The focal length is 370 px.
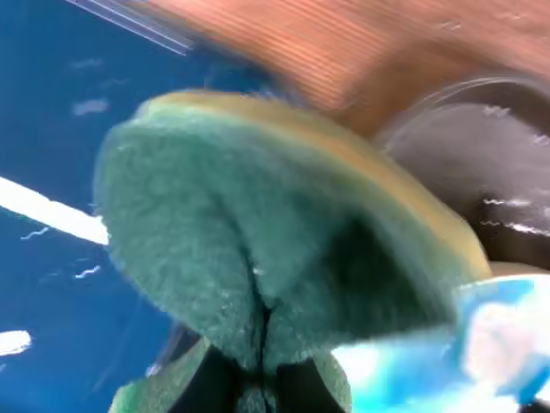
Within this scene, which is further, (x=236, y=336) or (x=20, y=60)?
(x=20, y=60)

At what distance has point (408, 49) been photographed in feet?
0.481

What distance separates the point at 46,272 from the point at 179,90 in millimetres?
112

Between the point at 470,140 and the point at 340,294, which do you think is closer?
the point at 340,294

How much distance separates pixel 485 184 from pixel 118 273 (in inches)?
6.99

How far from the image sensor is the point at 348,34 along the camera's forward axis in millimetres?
143

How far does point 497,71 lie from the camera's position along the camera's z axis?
151 mm

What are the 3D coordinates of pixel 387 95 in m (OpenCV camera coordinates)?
(0.046, -0.045, 0.153)

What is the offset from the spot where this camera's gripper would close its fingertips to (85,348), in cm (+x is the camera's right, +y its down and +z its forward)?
(-9.9, 4.4, 10.3)

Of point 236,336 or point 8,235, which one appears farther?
point 8,235

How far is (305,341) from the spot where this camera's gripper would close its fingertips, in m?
0.028

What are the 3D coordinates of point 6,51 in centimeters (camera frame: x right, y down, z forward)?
(-10.1, -5.8, 13.4)

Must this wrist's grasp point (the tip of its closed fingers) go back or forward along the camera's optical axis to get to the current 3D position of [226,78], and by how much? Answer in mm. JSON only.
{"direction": "forward", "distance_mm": 49}

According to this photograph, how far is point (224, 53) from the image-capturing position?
0.141 metres

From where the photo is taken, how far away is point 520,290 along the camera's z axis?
7.00 inches

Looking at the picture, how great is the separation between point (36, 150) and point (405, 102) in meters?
0.155

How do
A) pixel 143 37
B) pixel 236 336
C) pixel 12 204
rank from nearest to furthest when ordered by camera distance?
pixel 236 336, pixel 143 37, pixel 12 204

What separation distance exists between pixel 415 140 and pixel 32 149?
6.36 inches

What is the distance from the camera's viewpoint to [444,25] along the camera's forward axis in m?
0.144

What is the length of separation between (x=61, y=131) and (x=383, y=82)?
5.21 inches

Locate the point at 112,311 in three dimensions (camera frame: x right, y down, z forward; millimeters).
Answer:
(-84, 54, 189)

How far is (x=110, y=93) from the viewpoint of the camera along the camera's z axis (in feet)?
0.470

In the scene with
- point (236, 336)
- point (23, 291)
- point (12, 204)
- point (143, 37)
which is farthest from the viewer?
point (23, 291)

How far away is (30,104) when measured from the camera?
0.143 m

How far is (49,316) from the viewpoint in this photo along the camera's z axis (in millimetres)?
188

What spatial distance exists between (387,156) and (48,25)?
0.142m

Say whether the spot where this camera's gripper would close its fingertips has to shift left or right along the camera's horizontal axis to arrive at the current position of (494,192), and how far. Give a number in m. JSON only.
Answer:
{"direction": "right", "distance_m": 0.105}
